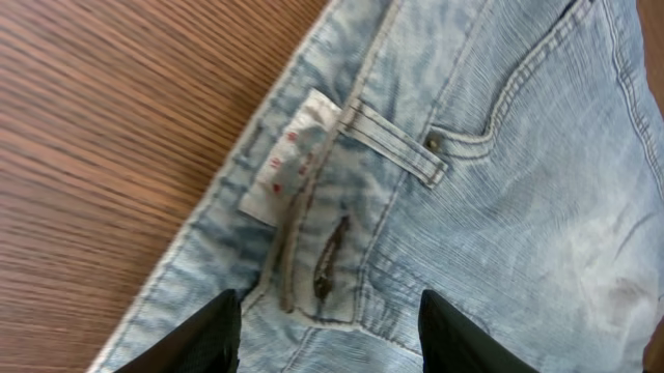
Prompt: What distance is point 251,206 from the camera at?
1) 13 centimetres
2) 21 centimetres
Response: 1

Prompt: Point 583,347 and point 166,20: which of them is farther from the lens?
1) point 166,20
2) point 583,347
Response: 2

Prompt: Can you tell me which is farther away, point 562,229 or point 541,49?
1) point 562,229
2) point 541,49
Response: 1

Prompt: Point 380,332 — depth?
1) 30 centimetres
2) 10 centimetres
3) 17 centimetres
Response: 3

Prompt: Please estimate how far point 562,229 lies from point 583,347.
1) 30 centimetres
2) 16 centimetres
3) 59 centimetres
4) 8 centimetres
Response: 2

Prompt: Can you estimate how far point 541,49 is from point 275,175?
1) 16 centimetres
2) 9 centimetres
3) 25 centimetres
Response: 1

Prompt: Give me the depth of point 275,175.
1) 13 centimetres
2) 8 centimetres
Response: 1

